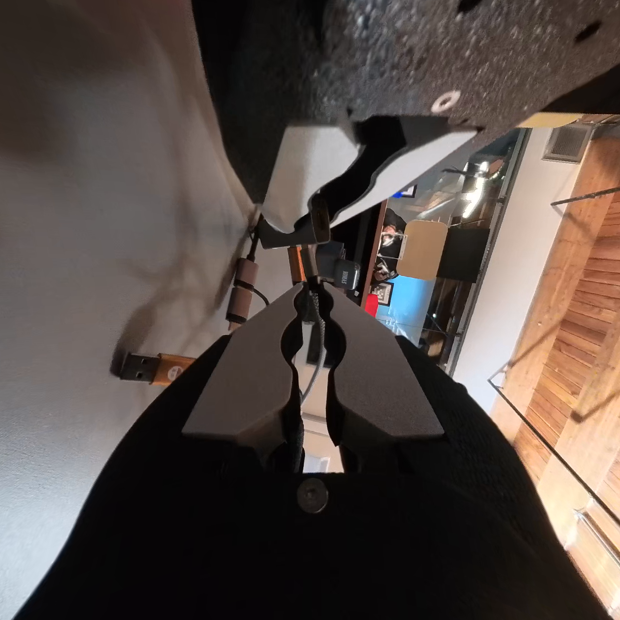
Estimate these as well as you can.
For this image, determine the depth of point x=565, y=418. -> Roughly 307.9cm from the viewpoint.
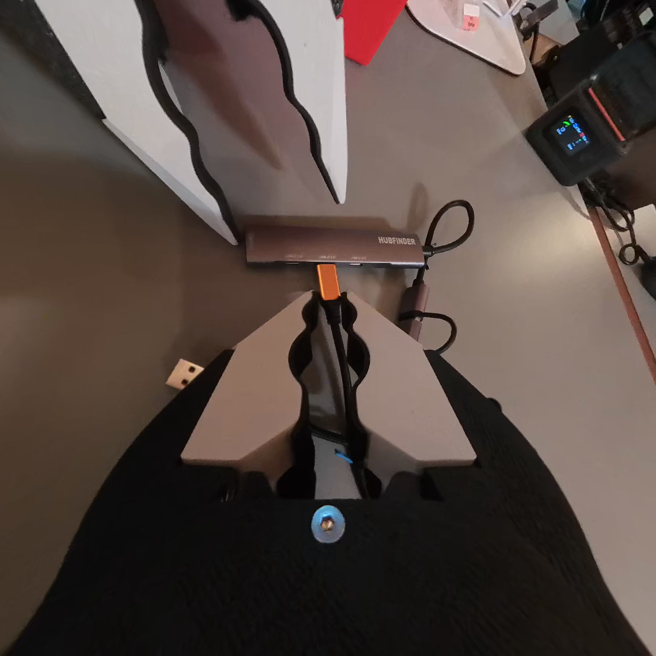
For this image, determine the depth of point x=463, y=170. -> Roughly 23.5cm from the viewpoint.
